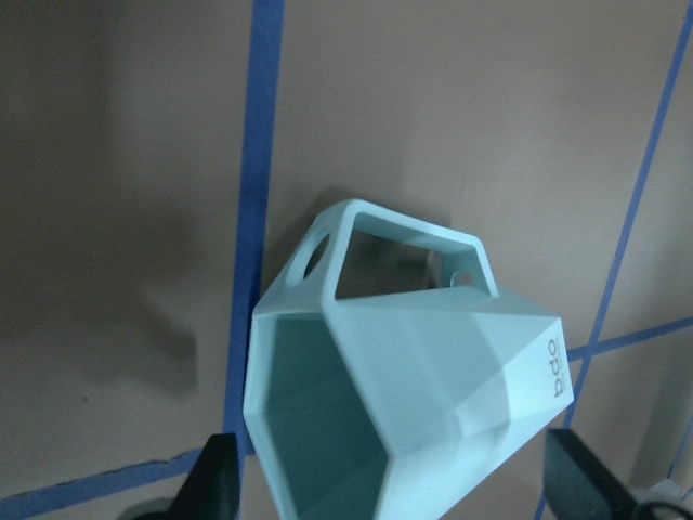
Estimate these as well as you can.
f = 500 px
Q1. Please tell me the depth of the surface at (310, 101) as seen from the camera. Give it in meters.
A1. ~0.165 meters.

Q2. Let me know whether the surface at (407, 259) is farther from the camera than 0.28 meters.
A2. No.

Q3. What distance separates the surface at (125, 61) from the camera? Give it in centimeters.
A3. ~13.2 centimeters.

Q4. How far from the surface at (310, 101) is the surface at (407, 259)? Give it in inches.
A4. ~3.1 inches.

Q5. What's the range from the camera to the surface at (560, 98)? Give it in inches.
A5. ~9.2 inches.

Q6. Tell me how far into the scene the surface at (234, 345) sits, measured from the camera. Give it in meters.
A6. ~0.179 meters.

